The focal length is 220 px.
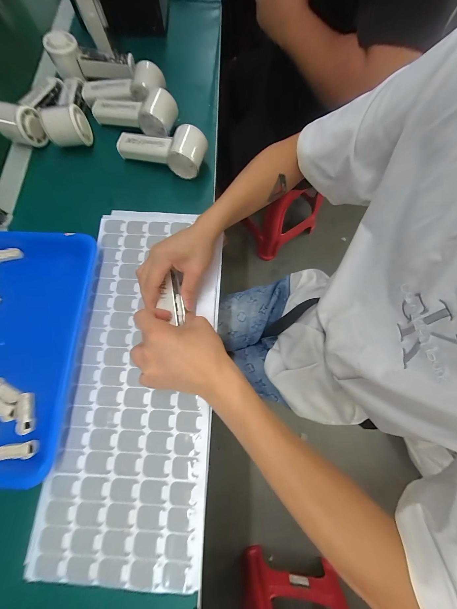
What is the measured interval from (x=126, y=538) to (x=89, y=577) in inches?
2.03

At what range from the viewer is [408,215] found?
23.7cm

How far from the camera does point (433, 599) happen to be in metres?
0.144

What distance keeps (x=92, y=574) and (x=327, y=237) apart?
51.41 inches

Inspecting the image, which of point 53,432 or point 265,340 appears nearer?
point 53,432

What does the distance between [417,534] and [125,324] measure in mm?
369

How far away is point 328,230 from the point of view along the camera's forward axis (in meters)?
1.119

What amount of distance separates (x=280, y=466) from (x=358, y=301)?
245mm

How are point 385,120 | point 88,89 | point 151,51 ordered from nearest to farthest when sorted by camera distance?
1. point 385,120
2. point 88,89
3. point 151,51

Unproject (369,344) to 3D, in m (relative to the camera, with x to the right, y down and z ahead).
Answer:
(0.189, 0.053, 0.290)

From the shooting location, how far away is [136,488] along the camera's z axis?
0.268 metres

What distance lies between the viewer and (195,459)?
0.277 meters

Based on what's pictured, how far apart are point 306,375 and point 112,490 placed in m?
0.328

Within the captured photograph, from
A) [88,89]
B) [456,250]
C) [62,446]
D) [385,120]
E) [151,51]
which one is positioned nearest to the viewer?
[456,250]

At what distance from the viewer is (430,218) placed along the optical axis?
0.210m

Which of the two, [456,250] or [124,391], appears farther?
[124,391]

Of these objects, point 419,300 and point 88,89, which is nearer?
point 419,300

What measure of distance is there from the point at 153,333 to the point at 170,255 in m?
0.104

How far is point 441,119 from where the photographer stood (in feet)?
0.625

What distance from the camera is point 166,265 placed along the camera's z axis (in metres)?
0.274

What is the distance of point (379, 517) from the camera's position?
7.29 inches

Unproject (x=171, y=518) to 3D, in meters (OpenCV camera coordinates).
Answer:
(-0.068, 0.259, 0.261)

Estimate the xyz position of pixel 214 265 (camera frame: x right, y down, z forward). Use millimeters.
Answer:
(-22, -62, 343)
